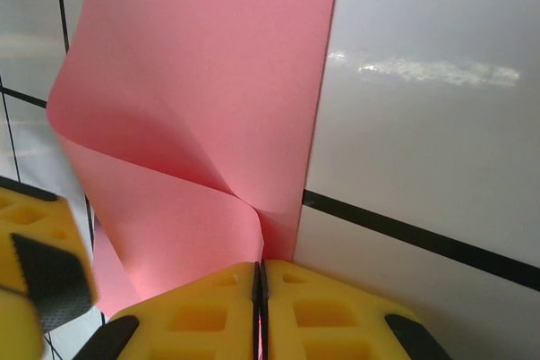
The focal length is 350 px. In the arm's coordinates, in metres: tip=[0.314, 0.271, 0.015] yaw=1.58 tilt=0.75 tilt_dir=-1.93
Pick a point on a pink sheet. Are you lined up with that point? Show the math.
Pink sheet: at (183, 102)
Where the gripper would land, going straight down: (269, 273)
Error right in the picture ≈ -0.029 m
Error up in the picture ≈ 0.045 m
Picture right, in the arm's axes = (cos(yaw), sin(yaw)) = (cos(1.58), sin(1.58)) = (-0.009, 1.000)
Picture up, in the arm's axes = (-sin(yaw), cos(yaw)) = (-1.000, -0.009)
Move = error right × picture right + error up × picture up = -0.029 × (-0.009, 1.000) + 0.045 × (-1.000, -0.009) = (-0.045, -0.029) m
Goal = tip + move = (0.314, 0.271) + (-0.045, -0.029) = (0.269, 0.242) m
Length of the move = √((-0.045)² + (-0.029)²) = 0.054 m
Lined up (within 0.02 m)? 0.054 ≥ 0.02, so no
